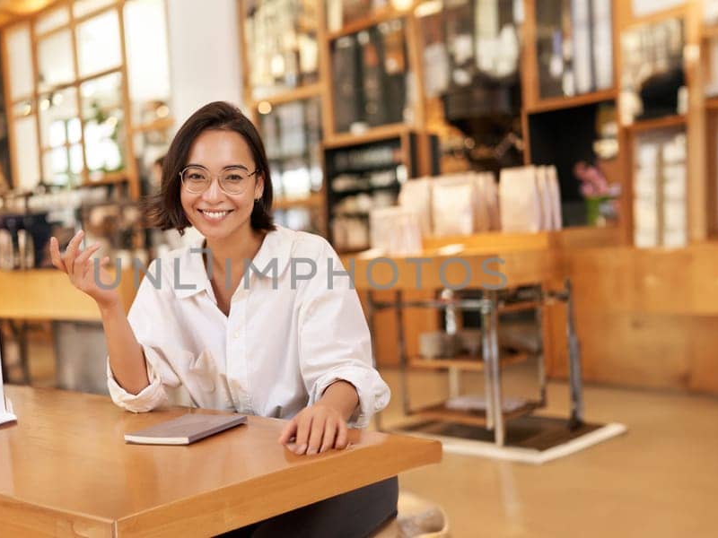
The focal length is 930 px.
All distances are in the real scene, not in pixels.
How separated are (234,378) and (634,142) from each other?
3686 mm

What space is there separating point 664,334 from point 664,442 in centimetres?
124

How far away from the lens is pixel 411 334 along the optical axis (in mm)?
6040

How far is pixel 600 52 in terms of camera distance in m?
4.86

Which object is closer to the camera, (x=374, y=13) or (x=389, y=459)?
(x=389, y=459)

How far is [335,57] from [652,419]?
10.1 feet

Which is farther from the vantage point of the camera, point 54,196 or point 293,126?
point 293,126

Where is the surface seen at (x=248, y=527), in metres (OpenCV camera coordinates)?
(-0.18, 0.41, 1.48)

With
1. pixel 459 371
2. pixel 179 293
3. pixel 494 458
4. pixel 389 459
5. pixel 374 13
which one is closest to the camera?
pixel 389 459

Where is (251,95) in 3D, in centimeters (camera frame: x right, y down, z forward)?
(-73, -117, 625)

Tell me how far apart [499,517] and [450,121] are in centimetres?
292

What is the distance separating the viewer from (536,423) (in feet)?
13.7

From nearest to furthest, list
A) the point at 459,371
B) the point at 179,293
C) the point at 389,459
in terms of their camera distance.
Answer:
the point at 389,459, the point at 179,293, the point at 459,371

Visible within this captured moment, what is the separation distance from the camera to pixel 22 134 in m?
3.67

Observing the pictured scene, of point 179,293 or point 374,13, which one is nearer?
point 179,293

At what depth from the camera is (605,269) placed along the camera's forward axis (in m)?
4.39

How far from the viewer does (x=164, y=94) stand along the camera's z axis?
143 inches

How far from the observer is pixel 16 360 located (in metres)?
3.75

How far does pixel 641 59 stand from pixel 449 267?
1671 mm

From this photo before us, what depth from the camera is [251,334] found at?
158 centimetres

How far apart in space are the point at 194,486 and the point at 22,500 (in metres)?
0.18

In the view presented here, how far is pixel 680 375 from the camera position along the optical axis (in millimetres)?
4838

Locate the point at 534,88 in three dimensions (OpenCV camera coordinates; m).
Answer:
(0.94, -0.98, 5.12)
